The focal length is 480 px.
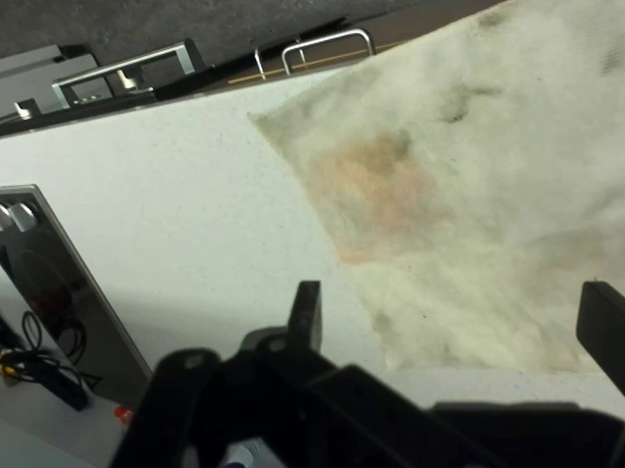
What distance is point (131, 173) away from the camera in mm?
555

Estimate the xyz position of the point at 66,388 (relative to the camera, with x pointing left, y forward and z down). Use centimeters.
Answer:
(54.8, 112.7, 34.7)

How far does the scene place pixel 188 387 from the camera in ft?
0.335

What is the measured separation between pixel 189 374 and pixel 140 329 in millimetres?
728

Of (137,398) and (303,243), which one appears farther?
(137,398)

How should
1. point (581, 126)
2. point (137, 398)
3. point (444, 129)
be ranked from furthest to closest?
point (137, 398) > point (444, 129) > point (581, 126)

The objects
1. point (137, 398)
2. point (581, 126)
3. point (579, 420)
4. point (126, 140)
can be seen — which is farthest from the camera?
point (137, 398)

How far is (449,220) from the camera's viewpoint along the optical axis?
1.196 feet

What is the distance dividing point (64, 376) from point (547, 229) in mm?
1127

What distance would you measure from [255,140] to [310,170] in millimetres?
57

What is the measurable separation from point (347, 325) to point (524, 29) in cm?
33.0

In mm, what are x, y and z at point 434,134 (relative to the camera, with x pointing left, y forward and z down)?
(-87, 333, -71)

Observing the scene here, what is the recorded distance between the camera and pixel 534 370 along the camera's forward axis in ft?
1.325

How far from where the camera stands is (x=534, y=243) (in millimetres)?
337

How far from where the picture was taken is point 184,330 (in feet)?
2.318

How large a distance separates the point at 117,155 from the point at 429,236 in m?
0.364

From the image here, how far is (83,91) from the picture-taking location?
974 millimetres

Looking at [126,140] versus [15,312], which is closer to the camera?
[126,140]

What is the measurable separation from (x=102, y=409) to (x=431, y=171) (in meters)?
1.040

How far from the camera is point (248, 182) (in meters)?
0.462

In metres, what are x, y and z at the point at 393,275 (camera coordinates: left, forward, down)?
(-0.074, 0.429, 0.038)

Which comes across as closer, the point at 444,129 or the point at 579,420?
the point at 579,420

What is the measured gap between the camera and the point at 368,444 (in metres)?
0.080
